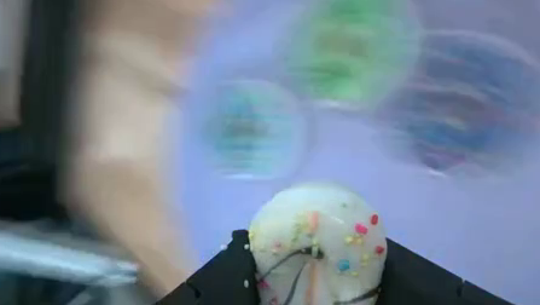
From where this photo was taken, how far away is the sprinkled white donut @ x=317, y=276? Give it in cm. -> 8.8
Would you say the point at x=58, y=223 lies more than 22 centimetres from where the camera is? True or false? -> True
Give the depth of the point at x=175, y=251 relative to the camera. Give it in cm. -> 26.9
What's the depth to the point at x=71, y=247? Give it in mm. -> 300
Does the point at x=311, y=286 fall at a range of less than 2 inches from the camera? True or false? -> False
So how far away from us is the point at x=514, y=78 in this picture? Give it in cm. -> 12.8
